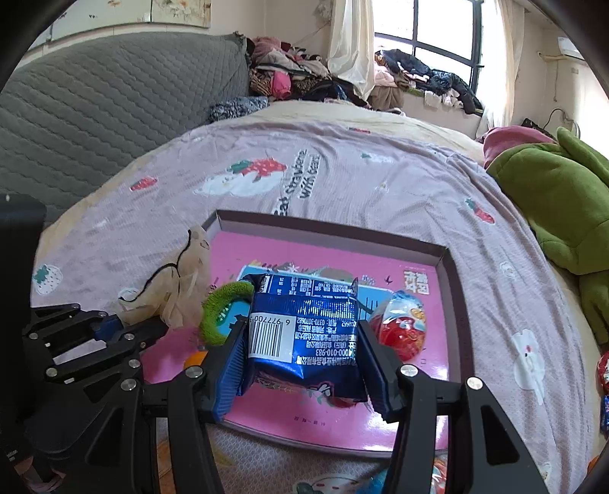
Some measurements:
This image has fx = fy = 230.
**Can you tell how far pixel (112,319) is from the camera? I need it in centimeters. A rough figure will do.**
12

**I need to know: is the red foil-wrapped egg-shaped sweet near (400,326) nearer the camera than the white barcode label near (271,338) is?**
no

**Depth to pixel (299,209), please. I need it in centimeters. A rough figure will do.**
33

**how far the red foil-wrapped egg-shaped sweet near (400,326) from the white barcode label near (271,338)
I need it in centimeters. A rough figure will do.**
10

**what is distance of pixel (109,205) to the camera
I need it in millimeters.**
356

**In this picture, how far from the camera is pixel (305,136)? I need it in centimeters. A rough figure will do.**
57

